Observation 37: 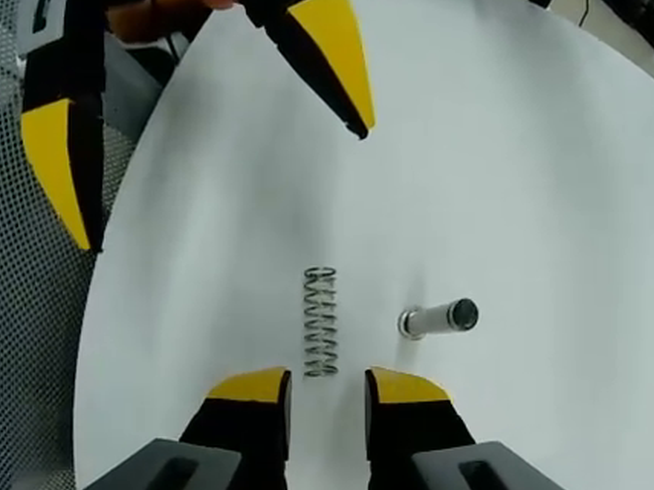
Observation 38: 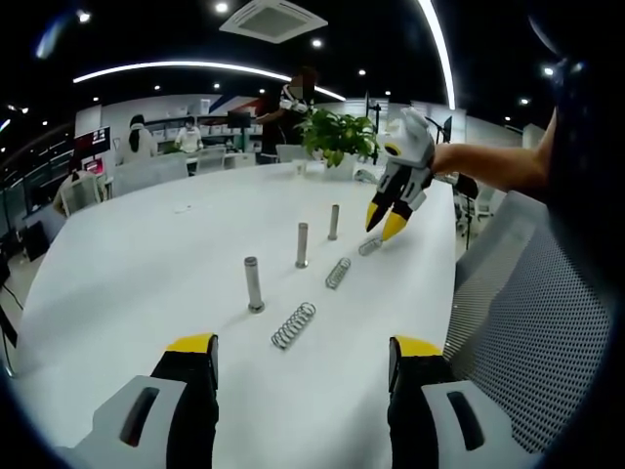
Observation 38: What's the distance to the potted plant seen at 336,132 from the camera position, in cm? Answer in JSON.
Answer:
{"estimate_cm": 74.9}
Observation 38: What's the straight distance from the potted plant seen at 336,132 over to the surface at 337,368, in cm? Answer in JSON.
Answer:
{"estimate_cm": 82.1}
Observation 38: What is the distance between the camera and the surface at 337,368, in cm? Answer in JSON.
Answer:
{"estimate_cm": 14.0}
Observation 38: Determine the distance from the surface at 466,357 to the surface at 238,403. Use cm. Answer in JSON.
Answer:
{"estimate_cm": 21.8}
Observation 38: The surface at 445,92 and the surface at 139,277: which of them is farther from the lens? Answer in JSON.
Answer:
{"estimate": "surface at 445,92"}
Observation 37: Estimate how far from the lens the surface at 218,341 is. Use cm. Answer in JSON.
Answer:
{"estimate_cm": 14.6}
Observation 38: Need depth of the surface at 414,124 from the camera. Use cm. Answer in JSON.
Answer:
{"estimate_cm": 21.7}
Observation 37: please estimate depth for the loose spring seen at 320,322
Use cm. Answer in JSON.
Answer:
{"estimate_cm": 15.1}
